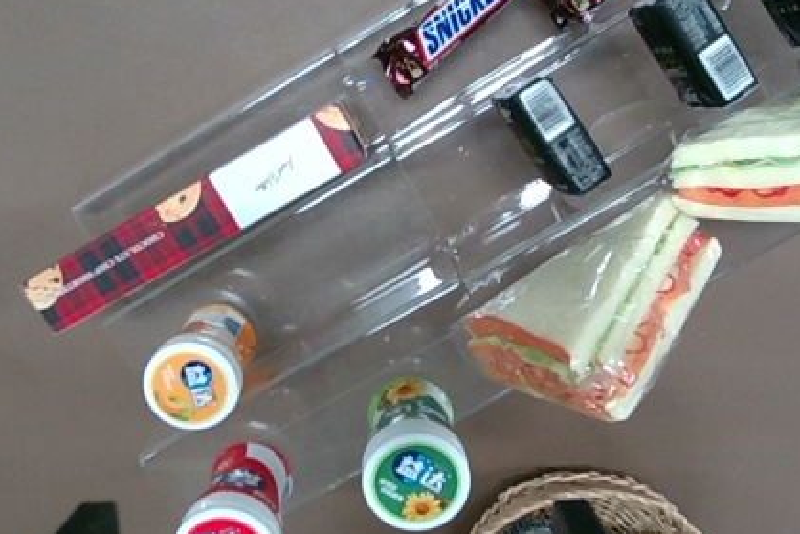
If the robot pushed the sandwich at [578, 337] sideways toward the bottle at [416, 467], would it push to the left or right, as seen by the camera?
Answer: left
Which side of the image centre has room free of the sandwich, right or left?
Answer: left
To crop the bottle at [416, 467] out of the photo while keeping the sandwich, which edge should you trim from: top or bottom?
Answer: bottom
If the photo is cropped starting at the upper edge, would the sandwich be removed before the bottle at [416, 467]?
Answer: yes
